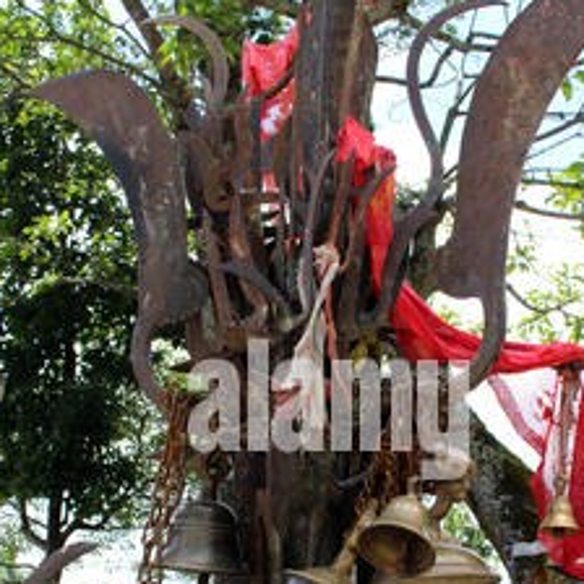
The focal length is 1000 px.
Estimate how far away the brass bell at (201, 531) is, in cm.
327.7
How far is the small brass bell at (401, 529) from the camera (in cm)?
272.3
